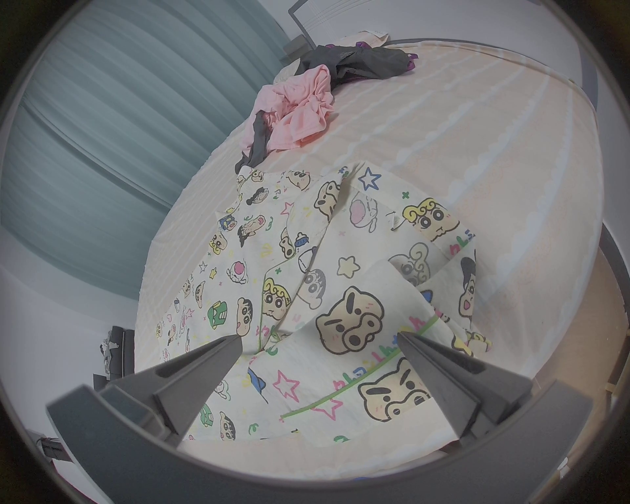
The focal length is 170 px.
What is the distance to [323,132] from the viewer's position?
29.0cm

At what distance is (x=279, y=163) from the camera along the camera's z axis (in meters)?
0.322

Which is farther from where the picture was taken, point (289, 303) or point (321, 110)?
point (321, 110)

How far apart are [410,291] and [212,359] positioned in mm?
121

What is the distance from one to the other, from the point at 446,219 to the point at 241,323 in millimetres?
259

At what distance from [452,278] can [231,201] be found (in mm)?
424

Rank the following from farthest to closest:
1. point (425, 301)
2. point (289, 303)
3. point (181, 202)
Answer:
point (181, 202)
point (289, 303)
point (425, 301)

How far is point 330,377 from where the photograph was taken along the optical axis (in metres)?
0.112

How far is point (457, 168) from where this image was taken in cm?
13.8

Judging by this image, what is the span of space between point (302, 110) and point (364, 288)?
38.0 centimetres

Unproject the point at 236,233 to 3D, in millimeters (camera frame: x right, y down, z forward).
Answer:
(-138, -33, 286)

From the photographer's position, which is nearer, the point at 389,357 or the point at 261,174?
the point at 389,357

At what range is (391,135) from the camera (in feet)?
0.656

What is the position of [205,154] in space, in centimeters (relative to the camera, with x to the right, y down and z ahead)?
(-89.5, -80.3, 114.0)

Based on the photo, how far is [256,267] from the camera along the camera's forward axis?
223 millimetres

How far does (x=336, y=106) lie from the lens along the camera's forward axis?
31.9 centimetres

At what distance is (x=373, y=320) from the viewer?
0.113 meters

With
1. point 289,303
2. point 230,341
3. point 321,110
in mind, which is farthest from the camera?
point 321,110

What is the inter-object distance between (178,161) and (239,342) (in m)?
1.645

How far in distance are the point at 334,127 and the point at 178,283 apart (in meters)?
0.526

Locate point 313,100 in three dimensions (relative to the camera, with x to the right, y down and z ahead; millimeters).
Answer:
(-1, -355, 316)

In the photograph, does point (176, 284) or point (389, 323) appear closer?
point (389, 323)

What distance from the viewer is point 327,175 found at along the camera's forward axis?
0.191 metres
